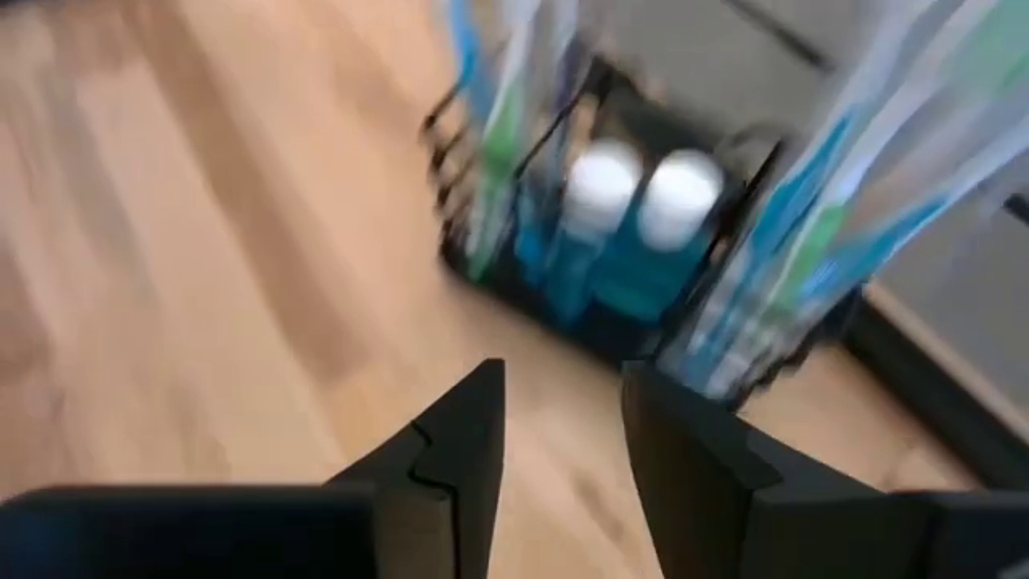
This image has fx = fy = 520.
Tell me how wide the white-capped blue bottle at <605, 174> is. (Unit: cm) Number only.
1.9

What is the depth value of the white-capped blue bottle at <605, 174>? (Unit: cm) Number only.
17.4

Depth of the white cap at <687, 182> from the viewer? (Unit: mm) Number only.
178

